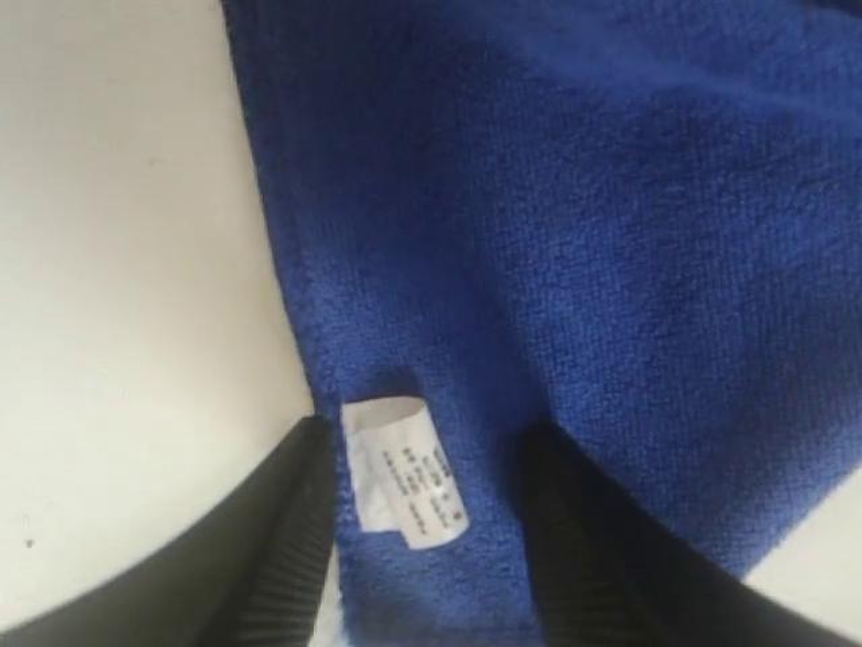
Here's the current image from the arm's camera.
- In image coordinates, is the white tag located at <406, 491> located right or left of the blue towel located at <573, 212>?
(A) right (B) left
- (B) left
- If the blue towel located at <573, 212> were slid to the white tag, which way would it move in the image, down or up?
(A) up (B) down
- (B) down
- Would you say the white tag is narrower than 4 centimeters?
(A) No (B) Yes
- (B) Yes
